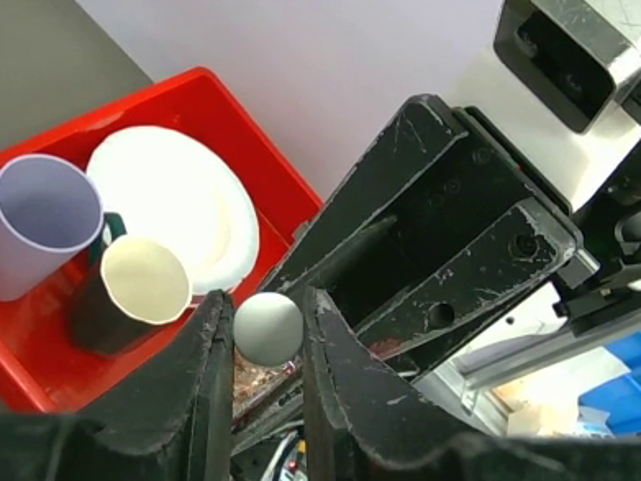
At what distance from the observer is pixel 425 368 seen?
0.782ft

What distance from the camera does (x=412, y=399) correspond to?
0.086 meters

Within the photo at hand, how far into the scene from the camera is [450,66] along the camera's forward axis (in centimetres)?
70.6

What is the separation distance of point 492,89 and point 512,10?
1.37 inches

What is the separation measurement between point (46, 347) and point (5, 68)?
32.6 cm

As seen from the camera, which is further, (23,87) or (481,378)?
(481,378)

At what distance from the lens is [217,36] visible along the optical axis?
0.788m

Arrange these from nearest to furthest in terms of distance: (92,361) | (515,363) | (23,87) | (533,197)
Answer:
(533,197), (92,361), (23,87), (515,363)

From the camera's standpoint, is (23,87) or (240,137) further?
(240,137)

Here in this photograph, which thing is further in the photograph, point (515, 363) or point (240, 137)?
point (515, 363)

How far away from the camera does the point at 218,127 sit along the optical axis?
789 mm

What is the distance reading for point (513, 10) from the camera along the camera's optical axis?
0.185 metres

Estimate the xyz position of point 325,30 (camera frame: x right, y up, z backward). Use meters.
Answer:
(0.005, 0.242, -0.735)

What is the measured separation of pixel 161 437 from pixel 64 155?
60.7 cm

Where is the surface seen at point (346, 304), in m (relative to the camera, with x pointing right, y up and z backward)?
(0.010, -0.025, -0.250)

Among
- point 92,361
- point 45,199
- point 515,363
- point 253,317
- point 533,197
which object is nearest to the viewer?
point 253,317

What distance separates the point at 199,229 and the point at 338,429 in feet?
2.140

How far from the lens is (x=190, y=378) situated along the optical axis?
9.2 centimetres

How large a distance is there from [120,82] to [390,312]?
0.675m

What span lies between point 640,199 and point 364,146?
52.8 centimetres

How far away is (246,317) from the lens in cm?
13.8

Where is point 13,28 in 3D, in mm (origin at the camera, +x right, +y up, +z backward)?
(-357, 247, -708)

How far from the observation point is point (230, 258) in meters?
0.695
